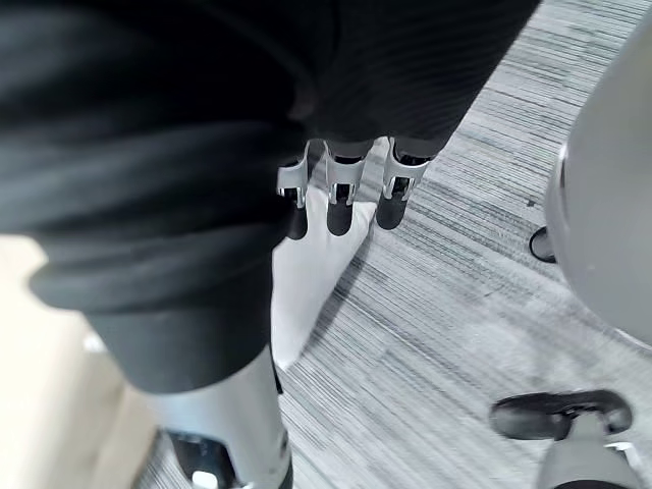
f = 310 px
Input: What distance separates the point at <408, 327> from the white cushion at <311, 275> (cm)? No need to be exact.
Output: About 22 centimetres.
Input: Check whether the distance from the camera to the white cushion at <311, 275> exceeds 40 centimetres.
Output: Yep.
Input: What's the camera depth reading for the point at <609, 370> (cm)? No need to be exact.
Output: About 48 centimetres.
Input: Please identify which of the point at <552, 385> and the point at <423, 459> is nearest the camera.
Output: The point at <552, 385>.
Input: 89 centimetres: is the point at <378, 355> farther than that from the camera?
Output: Nope.
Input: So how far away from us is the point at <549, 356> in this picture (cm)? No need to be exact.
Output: About 51 centimetres.
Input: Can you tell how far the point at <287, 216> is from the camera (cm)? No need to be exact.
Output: About 7 centimetres.
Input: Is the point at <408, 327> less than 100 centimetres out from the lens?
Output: Yep.
